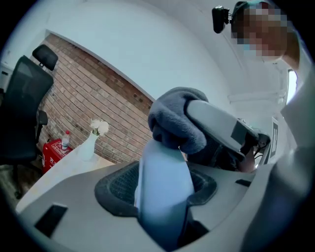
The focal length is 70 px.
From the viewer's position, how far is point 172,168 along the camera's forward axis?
2.70 inches

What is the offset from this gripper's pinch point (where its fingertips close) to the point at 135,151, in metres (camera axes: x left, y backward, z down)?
(0.249, -0.688, 0.247)

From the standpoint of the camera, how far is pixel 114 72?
0.64 metres

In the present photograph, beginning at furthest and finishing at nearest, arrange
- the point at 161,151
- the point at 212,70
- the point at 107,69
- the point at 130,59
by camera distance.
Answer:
the point at 212,70 > the point at 107,69 > the point at 130,59 > the point at 161,151

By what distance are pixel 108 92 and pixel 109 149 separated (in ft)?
1.95

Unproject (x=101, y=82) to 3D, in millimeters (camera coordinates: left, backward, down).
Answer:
(580, -603, -453)

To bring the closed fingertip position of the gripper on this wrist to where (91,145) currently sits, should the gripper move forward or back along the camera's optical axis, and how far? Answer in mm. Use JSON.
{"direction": "forward", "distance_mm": 283}

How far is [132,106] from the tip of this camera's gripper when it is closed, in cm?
73.7

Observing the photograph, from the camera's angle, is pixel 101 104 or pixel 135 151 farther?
pixel 135 151

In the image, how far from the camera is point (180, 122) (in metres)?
0.07

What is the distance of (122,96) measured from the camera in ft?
2.30

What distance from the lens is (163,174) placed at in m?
0.06

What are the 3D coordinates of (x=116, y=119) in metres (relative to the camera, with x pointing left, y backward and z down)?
(0.414, -0.697, -0.056)

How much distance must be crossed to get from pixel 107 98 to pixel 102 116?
0.18 meters

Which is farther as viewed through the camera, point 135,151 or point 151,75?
point 135,151

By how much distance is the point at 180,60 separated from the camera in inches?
28.85

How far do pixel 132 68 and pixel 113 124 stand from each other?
57.0cm

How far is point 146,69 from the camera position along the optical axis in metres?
0.61

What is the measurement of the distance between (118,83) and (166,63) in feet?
1.86

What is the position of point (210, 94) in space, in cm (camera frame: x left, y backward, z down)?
(-83.4, -98.0, -48.4)

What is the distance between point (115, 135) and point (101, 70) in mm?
741

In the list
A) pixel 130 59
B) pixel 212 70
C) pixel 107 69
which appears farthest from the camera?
pixel 212 70

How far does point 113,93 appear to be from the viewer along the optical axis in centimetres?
66.1

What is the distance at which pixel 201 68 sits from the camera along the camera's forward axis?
2.896ft

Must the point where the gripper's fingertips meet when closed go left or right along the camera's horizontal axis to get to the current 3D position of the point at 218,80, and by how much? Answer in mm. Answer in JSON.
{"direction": "right", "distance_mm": 1199}

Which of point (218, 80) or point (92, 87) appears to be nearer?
point (92, 87)

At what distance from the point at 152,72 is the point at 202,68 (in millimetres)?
874
